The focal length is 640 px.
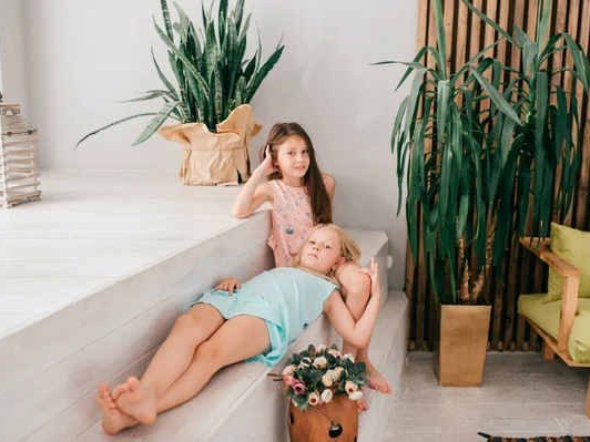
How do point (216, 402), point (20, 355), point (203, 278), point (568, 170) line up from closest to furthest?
point (20, 355) < point (216, 402) < point (203, 278) < point (568, 170)

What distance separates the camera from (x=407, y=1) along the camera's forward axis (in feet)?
11.1

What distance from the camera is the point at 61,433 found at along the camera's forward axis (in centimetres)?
133

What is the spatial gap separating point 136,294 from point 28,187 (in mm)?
1591

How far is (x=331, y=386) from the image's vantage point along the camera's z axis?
1741 mm

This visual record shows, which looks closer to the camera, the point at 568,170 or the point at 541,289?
the point at 568,170

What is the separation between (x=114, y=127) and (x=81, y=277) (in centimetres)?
241

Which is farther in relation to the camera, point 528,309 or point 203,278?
point 528,309

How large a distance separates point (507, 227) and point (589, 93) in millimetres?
782

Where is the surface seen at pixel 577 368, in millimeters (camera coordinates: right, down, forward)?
(1467, 767, 3320)

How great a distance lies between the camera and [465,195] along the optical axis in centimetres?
282

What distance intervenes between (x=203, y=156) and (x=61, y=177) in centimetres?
89

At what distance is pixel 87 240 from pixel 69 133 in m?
2.08

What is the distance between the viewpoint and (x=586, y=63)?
2.78 meters

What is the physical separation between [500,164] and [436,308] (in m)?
0.97

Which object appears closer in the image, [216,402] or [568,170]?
[216,402]

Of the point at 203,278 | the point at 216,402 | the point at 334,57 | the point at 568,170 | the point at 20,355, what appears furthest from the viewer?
the point at 334,57

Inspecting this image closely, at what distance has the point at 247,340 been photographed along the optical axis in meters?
1.81

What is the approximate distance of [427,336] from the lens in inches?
144

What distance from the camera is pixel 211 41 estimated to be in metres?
3.13

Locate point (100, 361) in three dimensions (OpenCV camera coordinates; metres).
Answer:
(-0.45, 0.32, 1.46)

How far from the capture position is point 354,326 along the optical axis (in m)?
2.25

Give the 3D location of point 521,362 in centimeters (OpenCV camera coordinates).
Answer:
(121, 76, 341)
